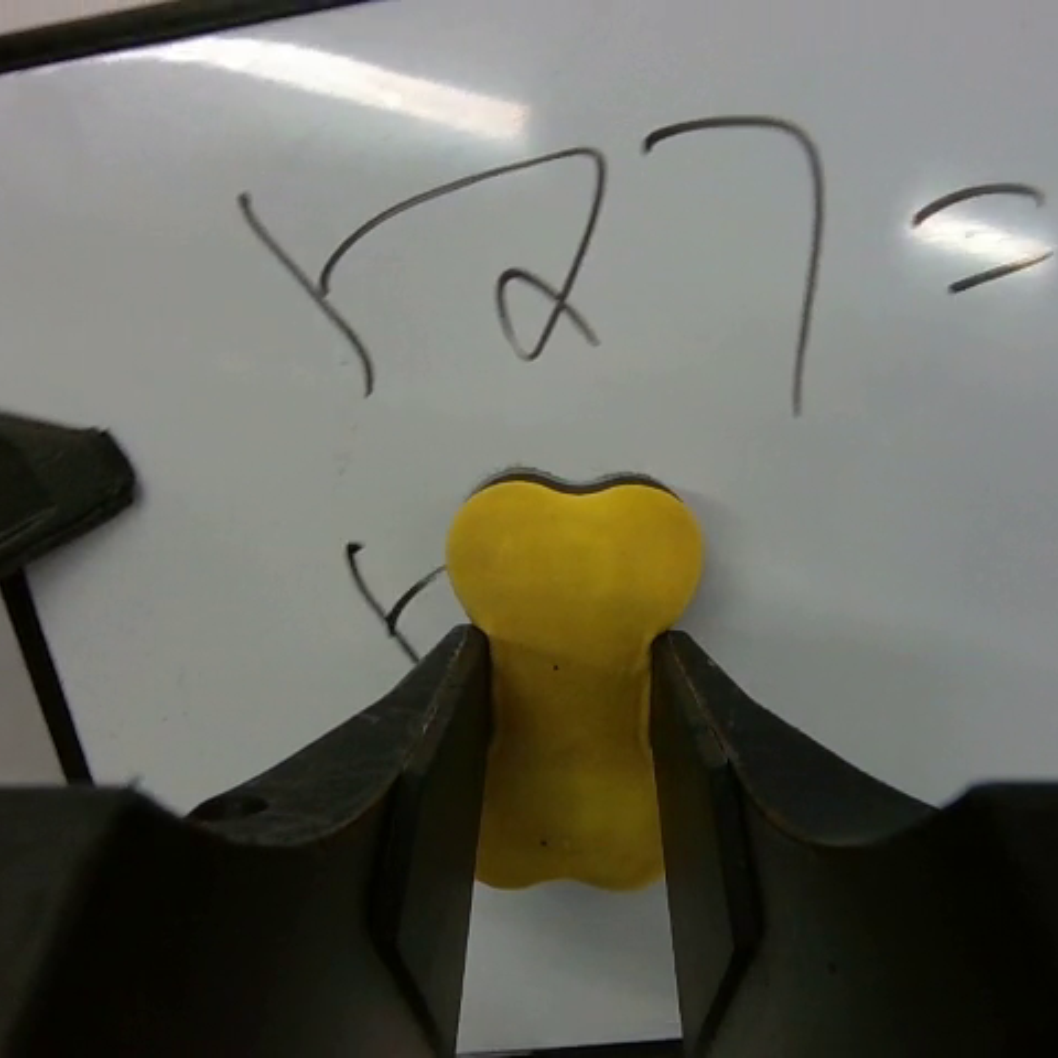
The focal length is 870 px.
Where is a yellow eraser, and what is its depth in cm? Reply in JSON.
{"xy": [569, 574], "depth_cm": 13.4}
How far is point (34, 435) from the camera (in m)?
0.14
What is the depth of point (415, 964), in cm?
7.5
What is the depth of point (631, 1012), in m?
0.18
